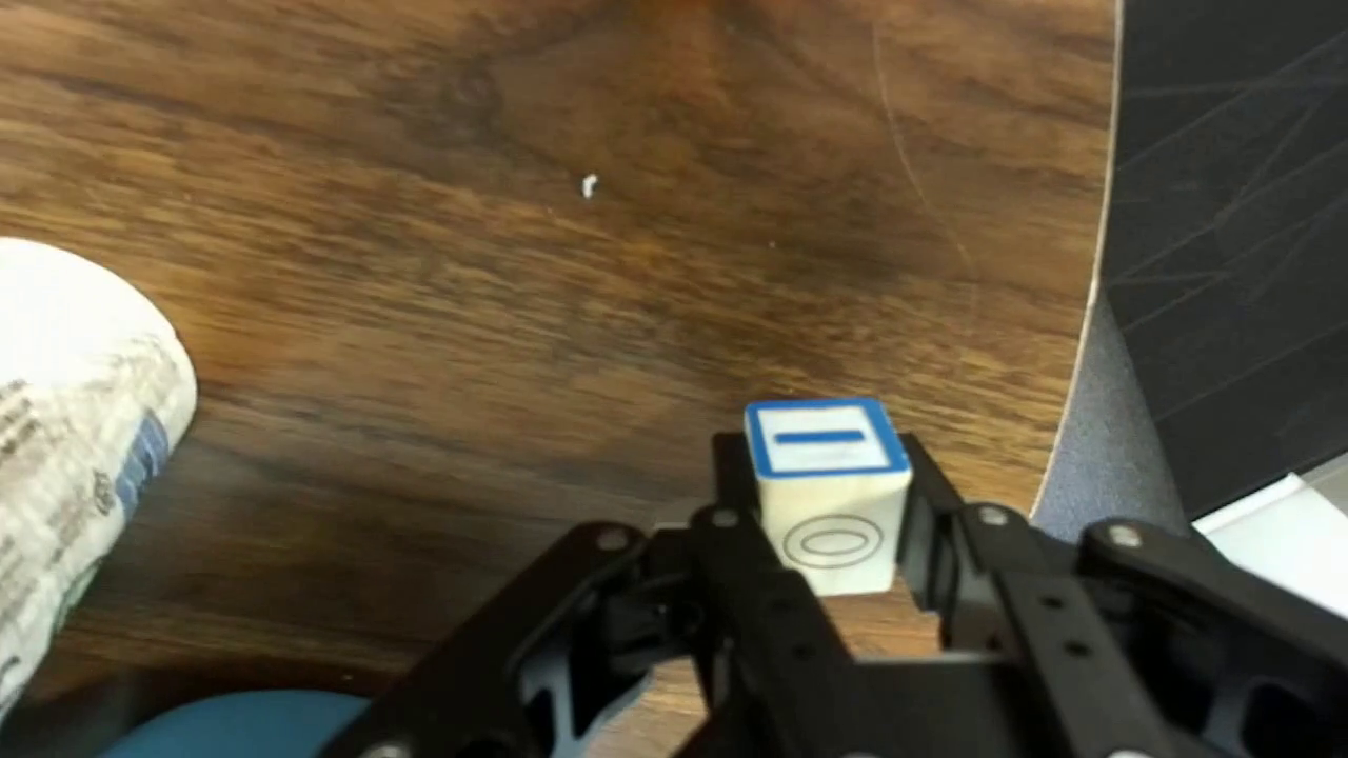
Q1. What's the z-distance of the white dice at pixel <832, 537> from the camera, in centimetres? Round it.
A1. roughly 15 centimetres

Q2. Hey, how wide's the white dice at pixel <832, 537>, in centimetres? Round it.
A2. roughly 3 centimetres

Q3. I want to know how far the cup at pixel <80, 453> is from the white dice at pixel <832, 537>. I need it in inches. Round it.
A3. roughly 5 inches

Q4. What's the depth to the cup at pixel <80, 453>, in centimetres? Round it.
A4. roughly 14 centimetres

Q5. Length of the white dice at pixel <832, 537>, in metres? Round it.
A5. roughly 0.04 metres

